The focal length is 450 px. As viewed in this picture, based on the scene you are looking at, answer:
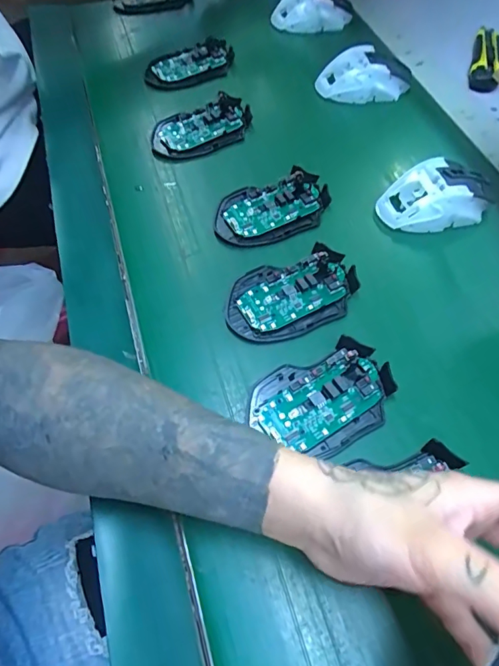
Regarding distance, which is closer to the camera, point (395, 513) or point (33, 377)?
point (395, 513)

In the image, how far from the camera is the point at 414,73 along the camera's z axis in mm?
560

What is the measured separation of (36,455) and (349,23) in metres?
0.685

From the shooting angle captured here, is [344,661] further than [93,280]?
No

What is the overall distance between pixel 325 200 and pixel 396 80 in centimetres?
21.9

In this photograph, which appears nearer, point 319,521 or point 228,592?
point 319,521

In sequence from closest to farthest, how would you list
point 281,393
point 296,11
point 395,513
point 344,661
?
point 395,513
point 344,661
point 281,393
point 296,11

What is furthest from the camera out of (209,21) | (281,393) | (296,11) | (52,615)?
(209,21)

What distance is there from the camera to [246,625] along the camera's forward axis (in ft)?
0.882

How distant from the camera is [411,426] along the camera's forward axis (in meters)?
0.335

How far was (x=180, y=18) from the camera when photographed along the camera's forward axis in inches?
26.71

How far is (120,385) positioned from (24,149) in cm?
59.8

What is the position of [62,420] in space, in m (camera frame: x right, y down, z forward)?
(-0.108, 0.050, 0.259)

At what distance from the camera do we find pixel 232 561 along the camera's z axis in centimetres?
28.2

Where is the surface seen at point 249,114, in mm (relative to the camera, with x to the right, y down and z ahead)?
(0, -249, 514)

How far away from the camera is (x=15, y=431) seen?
262 mm

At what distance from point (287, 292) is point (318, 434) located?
0.411ft

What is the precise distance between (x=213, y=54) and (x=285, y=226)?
30.2cm

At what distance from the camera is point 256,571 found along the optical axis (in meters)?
0.280

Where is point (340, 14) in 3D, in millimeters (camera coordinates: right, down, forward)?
(127, -444, 629)

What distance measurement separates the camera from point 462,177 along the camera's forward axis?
429 millimetres

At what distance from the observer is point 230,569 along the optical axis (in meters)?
0.281

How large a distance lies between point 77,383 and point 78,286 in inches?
20.13
